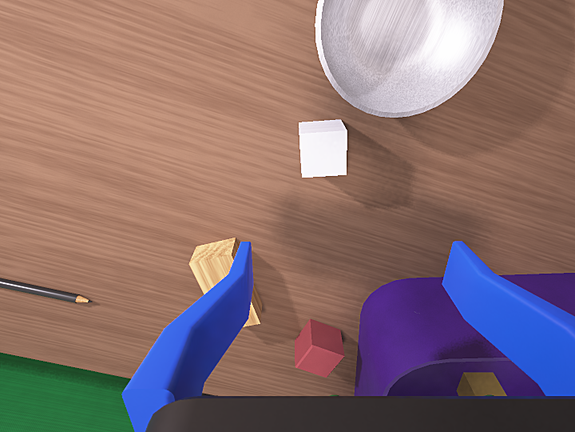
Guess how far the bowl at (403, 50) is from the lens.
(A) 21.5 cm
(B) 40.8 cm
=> A
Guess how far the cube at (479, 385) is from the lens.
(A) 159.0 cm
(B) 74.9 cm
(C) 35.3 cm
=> C
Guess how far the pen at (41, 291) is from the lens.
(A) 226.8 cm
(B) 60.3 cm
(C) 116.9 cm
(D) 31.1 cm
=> D
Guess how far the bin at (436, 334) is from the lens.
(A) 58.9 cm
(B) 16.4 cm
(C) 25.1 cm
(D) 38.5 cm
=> C
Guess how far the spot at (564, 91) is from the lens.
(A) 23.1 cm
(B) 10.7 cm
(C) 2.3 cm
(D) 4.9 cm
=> A
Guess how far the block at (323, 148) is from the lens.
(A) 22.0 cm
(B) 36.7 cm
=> A
